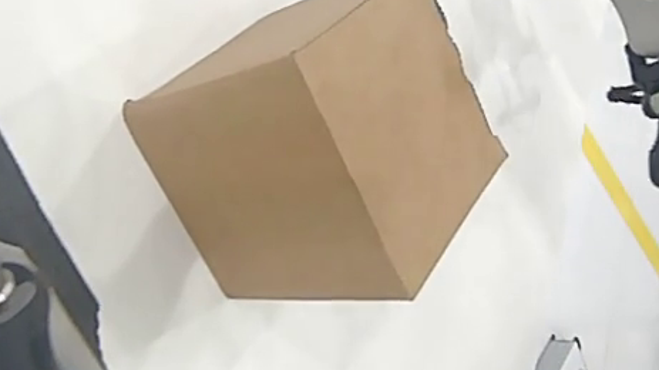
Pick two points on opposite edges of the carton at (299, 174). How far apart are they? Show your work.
Real span ≈ 10.9 cm
Edge pixels: (184, 226), (476, 96)
Span in the image = sqrt((476 - 184)^2 + (226 - 96)^2) = 320 px
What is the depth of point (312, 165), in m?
0.19
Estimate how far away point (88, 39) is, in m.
0.22
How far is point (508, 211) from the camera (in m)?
0.43
